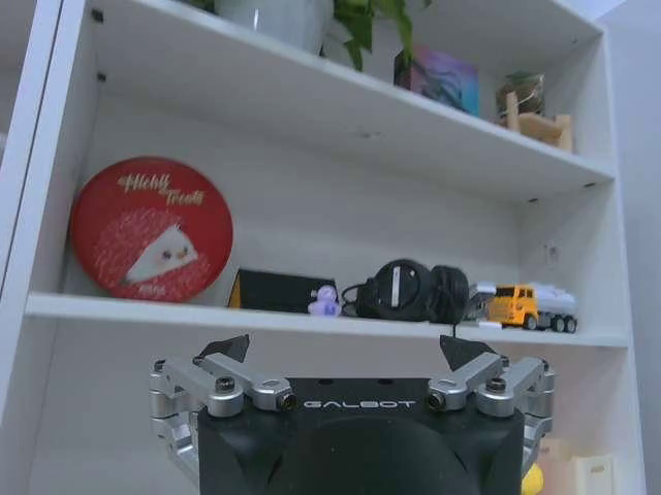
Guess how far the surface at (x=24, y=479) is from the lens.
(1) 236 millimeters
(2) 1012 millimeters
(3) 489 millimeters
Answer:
3
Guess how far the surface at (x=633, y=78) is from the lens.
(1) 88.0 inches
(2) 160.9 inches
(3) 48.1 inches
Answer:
3
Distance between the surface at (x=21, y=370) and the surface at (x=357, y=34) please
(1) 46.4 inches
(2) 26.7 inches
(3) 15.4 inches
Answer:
2
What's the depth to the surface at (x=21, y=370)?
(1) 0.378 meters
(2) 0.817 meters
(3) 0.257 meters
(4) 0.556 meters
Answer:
1
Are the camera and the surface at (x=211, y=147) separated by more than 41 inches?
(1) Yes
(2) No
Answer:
2
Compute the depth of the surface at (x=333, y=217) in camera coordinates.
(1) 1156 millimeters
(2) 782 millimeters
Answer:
2
